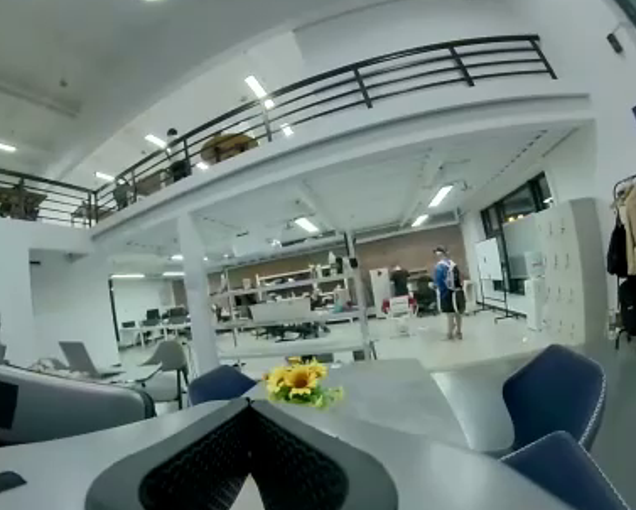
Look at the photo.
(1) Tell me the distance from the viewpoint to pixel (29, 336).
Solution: approximately 1.36 meters
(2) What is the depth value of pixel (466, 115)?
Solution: approximately 2.50 meters
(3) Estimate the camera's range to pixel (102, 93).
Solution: approximately 2.86 meters
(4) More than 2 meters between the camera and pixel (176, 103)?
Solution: yes
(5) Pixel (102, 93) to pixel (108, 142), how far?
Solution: approximately 1.15 meters
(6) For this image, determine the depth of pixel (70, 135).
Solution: approximately 3.14 meters
